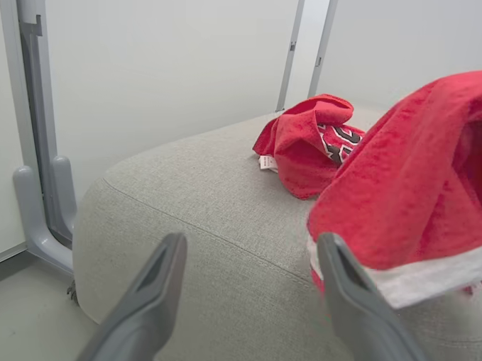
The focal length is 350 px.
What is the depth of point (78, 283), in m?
0.51
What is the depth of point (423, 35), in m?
1.15
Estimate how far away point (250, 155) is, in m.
0.52
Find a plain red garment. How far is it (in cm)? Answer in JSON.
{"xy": [306, 137], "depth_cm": 37.1}
